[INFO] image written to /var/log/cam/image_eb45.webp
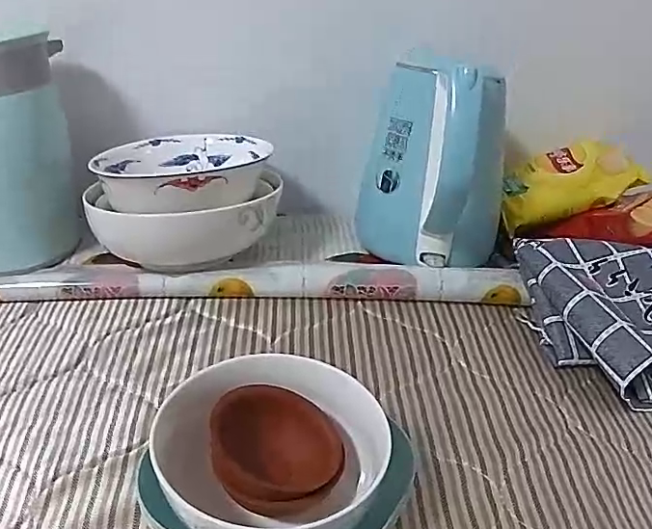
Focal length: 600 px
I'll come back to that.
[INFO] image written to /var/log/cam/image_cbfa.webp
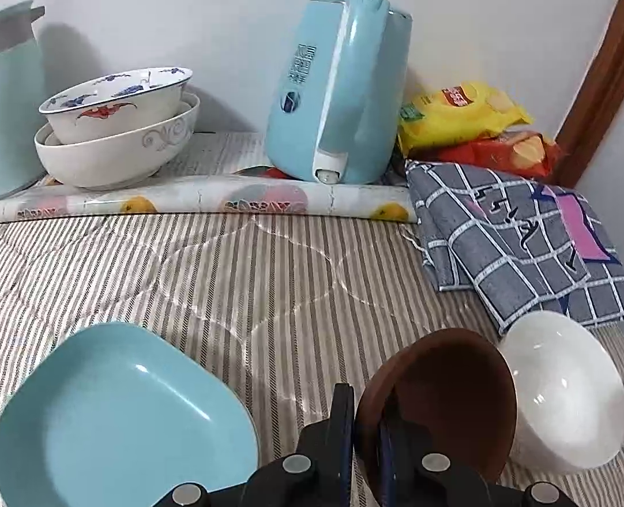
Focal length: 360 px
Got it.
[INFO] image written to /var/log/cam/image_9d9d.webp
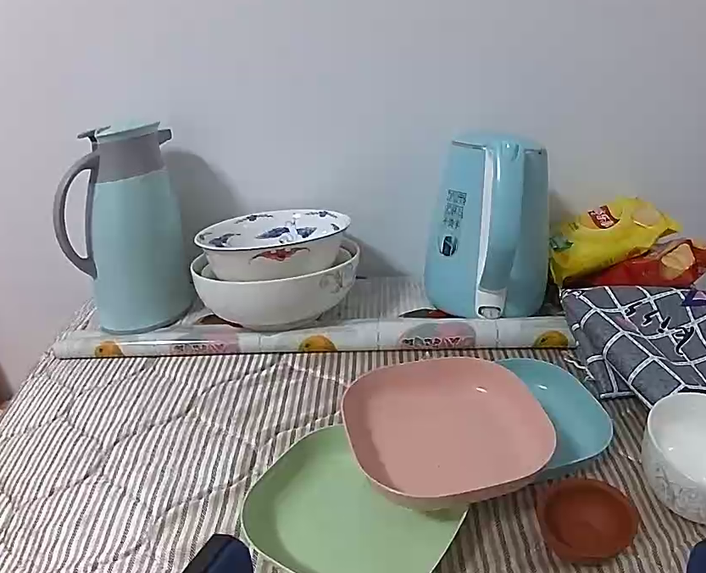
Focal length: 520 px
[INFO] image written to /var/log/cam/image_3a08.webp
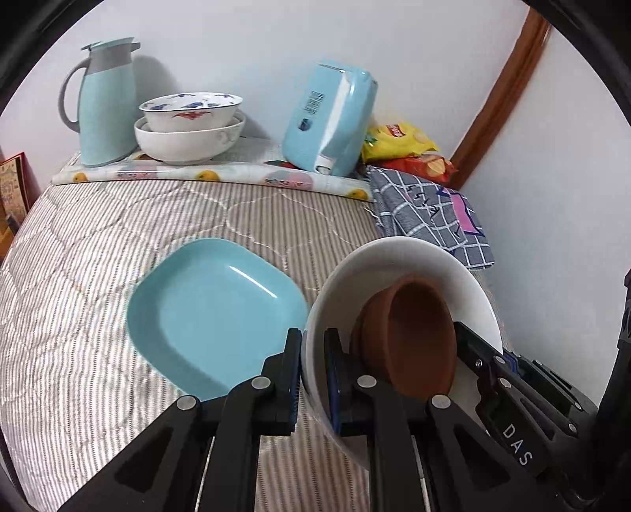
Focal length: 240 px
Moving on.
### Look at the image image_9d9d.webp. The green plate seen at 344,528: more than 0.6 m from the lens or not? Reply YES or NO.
NO

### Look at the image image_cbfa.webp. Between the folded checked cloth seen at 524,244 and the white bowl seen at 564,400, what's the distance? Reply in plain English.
The white bowl seen at 564,400 lies at a distance from the folded checked cloth seen at 524,244 of about 0.163 m.

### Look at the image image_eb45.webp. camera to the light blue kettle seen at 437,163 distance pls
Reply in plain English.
The depth at the light blue kettle seen at 437,163 is 0.518 m.

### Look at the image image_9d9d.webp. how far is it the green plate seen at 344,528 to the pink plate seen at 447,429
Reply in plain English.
The segment joining the green plate seen at 344,528 and the pink plate seen at 447,429 has a length of 0.107 m.

